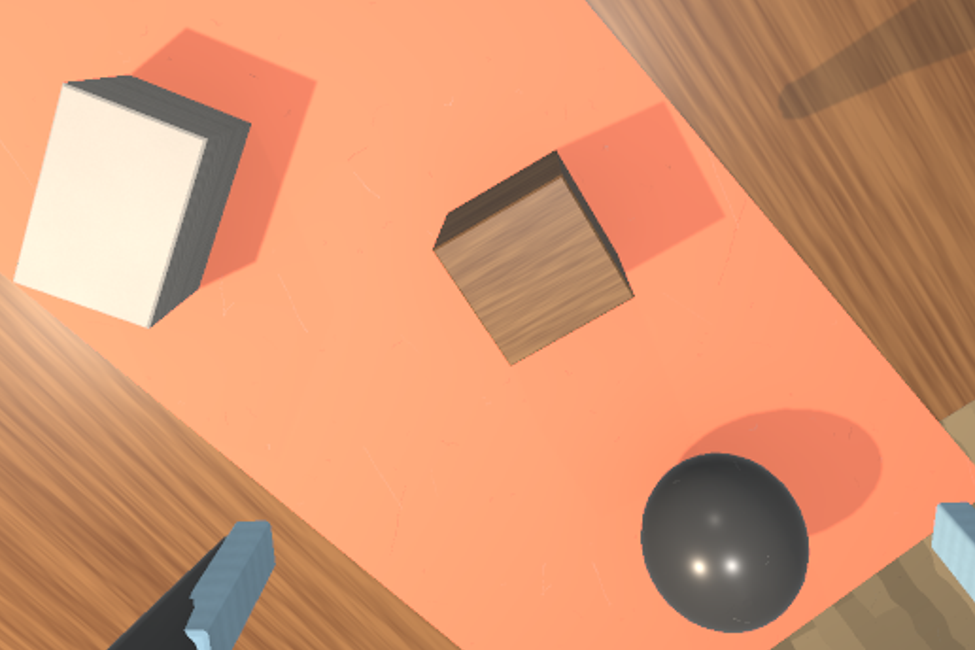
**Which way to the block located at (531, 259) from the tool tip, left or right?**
Left

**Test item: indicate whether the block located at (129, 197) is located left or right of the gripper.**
Left

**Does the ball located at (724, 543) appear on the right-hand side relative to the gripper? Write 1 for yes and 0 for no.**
1

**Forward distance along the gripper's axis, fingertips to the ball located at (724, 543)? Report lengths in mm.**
98 mm

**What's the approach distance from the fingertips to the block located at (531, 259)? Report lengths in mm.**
102 mm

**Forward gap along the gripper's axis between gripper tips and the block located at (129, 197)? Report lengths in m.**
0.108 m

